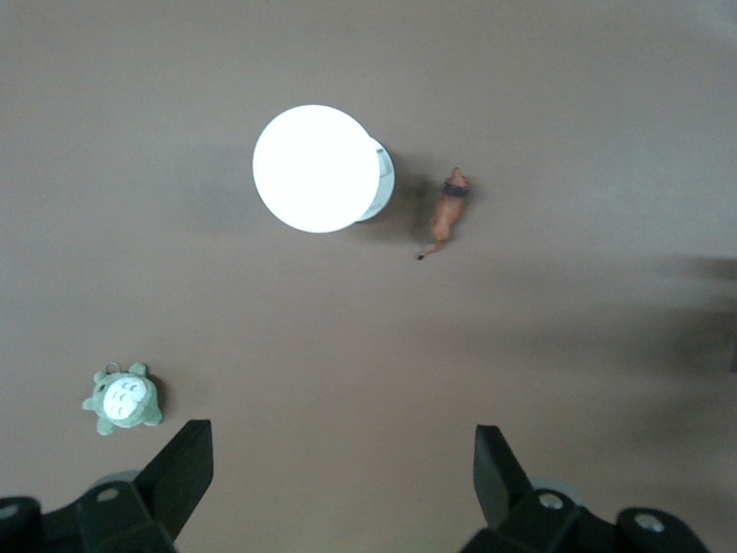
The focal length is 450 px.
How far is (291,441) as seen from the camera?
69.3 centimetres

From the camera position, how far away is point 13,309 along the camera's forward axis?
690mm

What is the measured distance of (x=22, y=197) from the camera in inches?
26.12

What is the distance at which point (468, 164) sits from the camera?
0.615 m

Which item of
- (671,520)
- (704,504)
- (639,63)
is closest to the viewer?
(671,520)

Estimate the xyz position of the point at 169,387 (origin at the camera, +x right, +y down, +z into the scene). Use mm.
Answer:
(-316, 166, 693)

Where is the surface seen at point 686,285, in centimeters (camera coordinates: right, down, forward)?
(44.0, 0.5, 61.8)

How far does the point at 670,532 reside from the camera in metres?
0.092

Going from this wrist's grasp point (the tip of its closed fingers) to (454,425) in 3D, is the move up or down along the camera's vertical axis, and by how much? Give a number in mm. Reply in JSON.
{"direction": "down", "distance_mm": 155}

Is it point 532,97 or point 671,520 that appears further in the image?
point 532,97

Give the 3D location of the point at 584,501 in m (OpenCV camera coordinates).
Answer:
(0.323, 0.335, 0.673)

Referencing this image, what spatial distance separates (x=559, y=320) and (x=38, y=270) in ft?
2.571

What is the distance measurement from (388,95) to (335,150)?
0.807 feet

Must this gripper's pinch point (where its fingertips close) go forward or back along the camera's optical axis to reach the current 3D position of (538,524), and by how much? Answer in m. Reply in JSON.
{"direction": "back", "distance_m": 0.067}

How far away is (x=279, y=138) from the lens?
40.2 cm

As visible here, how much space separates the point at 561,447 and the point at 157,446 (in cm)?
62.9

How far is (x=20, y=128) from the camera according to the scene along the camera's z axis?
649 mm

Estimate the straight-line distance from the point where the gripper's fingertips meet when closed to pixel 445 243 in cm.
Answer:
49.5

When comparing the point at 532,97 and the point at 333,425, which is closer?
the point at 532,97

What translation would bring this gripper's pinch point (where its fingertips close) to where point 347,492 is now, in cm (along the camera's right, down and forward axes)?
(-2.9, 26.9, 53.4)

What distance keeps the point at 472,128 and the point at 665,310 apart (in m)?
0.373

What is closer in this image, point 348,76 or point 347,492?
point 348,76

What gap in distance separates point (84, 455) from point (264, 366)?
0.344 metres

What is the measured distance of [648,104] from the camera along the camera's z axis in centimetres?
58.8

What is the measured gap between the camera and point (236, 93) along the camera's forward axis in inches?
24.48

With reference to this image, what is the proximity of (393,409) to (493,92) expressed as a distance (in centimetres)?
47.2

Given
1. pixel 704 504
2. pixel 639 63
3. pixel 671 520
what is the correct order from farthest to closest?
1. pixel 704 504
2. pixel 639 63
3. pixel 671 520
